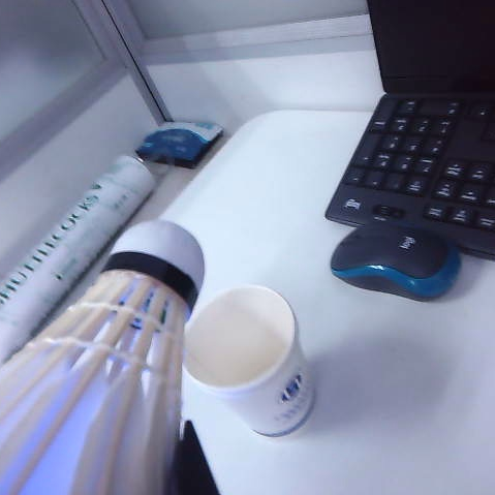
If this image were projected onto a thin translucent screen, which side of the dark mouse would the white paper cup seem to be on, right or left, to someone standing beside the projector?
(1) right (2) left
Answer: (2)
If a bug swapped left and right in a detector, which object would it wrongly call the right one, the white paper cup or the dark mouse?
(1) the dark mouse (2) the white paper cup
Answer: (2)
